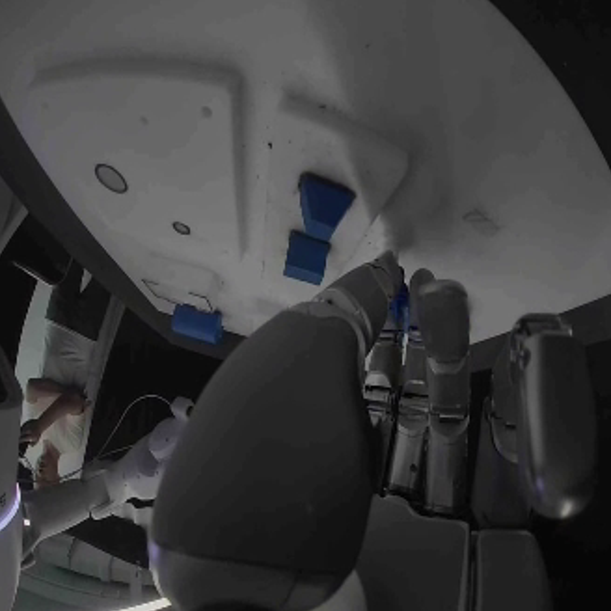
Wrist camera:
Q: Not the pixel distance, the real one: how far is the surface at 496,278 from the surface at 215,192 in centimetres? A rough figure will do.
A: 17 centimetres
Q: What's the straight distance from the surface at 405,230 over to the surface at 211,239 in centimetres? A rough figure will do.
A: 12 centimetres
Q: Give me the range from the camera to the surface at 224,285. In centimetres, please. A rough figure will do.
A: 25 centimetres
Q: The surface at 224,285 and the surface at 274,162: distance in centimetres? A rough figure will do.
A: 17 centimetres
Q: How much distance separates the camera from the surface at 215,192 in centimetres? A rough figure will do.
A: 13 centimetres
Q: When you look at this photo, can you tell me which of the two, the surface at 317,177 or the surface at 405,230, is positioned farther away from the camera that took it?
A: the surface at 405,230
